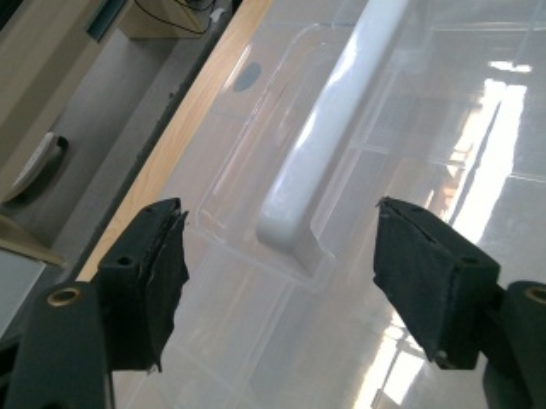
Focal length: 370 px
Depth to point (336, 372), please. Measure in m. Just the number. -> 0.289
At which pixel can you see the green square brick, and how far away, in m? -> Not in the image.
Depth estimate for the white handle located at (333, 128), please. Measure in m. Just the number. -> 0.108
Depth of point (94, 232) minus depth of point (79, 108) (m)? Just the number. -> -0.452
